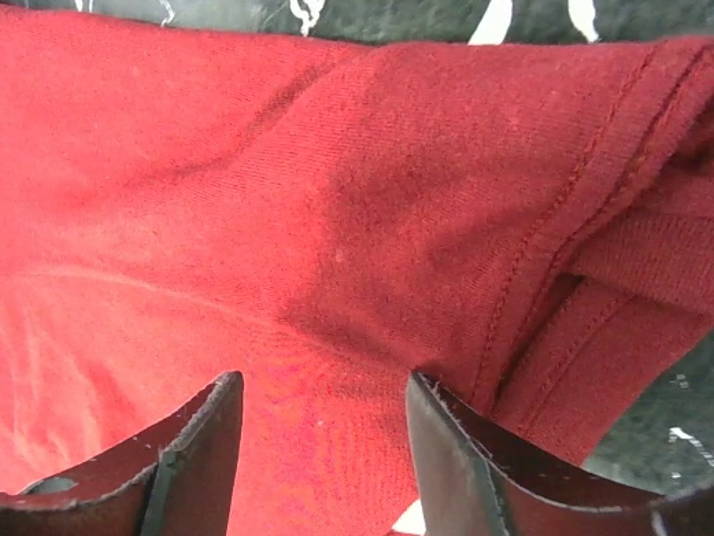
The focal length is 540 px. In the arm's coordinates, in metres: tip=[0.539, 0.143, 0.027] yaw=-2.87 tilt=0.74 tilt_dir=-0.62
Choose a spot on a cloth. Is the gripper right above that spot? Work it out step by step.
Cloth: pixel (137, 211)
Going straight down, the gripper lands at: (341, 370)
Error right in the picture ≈ -0.075 m
Error up in the picture ≈ 0.042 m
Picture right, in the arm's axes = (cos(yaw), sin(yaw)) = (cos(-2.87), sin(-2.87)) = (-0.963, -0.268)
Picture up, in the arm's axes = (-sin(yaw), cos(yaw)) = (0.268, -0.963)
Move = error right × picture right + error up × picture up = -0.075 × (-0.963, -0.268) + 0.042 × (0.268, -0.963) = (0.083, -0.020) m
New position = tip + move = (0.539, 0.143) + (0.083, -0.020) = (0.622, 0.123) m
Distance to move = √(0.083² + (-0.020)²) = 0.085 m
Lined up (within 0.02 m)? 0.085 ≥ 0.02, so no
